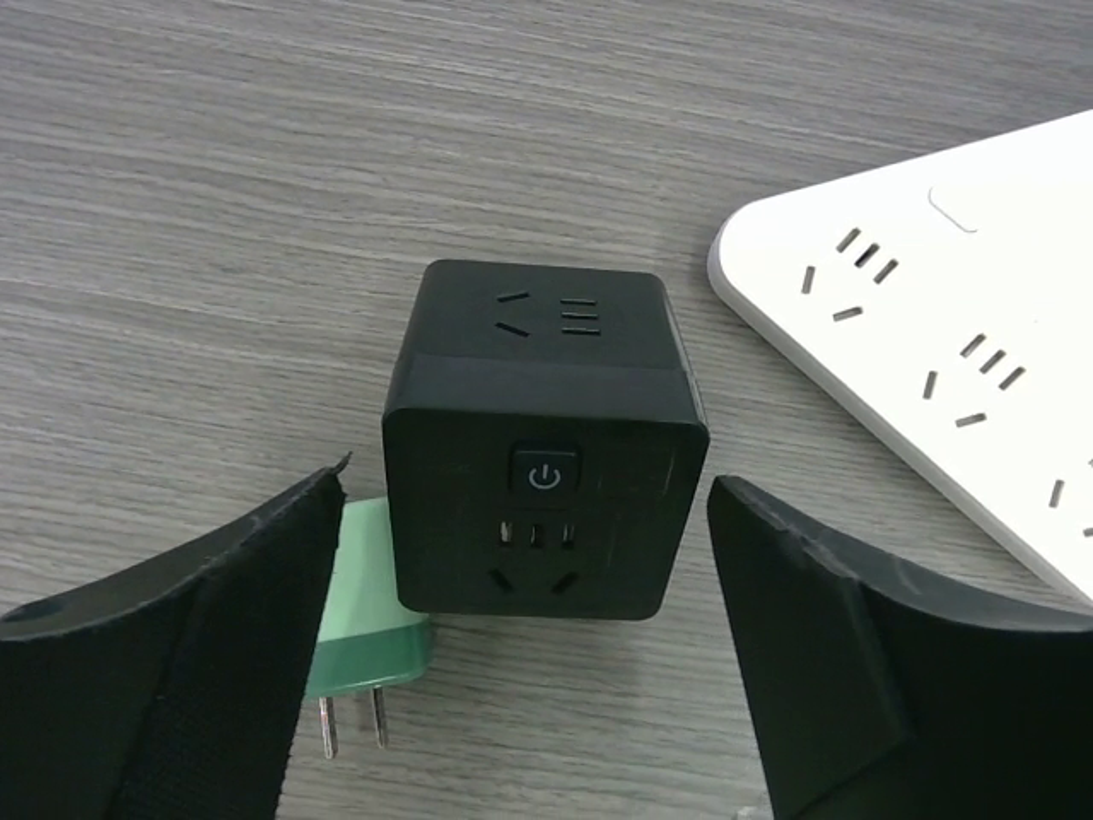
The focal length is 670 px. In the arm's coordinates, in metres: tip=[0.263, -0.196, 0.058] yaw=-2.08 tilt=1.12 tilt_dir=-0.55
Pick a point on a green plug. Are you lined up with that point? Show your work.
Green plug: at (379, 624)
Where the gripper would land if lowered vertically: (533, 495)
Gap right in the picture ≈ -0.035 m
Gap up in the picture ≈ -0.028 m
Picture right, in the arm's axes = (cos(yaw), sin(yaw)) = (cos(-2.08), sin(-2.08)) = (-0.487, -0.873)
Picture up, in the arm's axes = (-sin(yaw), cos(yaw)) = (0.873, -0.487)
Move = gap right × picture right + gap up × picture up = -0.035 × (-0.487, -0.873) + (-0.028) × (0.873, -0.487) = (-0.007, 0.044) m
Goal = tip + move = (0.263, -0.196) + (-0.007, 0.044) = (0.256, -0.152) m
Distance to move = √((-0.007)² + 0.044²) = 0.045 m
Lined up (within 0.02 m)? 0.045 ≥ 0.02, so no
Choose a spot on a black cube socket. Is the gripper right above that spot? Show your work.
Black cube socket: at (543, 436)
Where the gripper would land if lowered vertically: (533, 495)
Gap right in the picture ≈ 0.001 m
Gap up in the picture ≈ 0.007 m
Picture right, in the arm's axes = (cos(yaw), sin(yaw)) = (cos(-2.08), sin(-2.08)) = (-0.487, -0.873)
Picture up, in the arm's axes = (-sin(yaw), cos(yaw)) = (0.873, -0.487)
Move = gap right × picture right + gap up × picture up = 0.001 × (-0.487, -0.873) + 0.007 × (0.873, -0.487) = (0.006, -0.004) m
Goal = tip + move = (0.263, -0.196) + (0.006, -0.004) = (0.269, -0.200) m
Distance to move = √(0.006² + (-0.004)²) = 0.007 m
Lined up (within 0.02 m)? 0.007 < 0.02, so yes
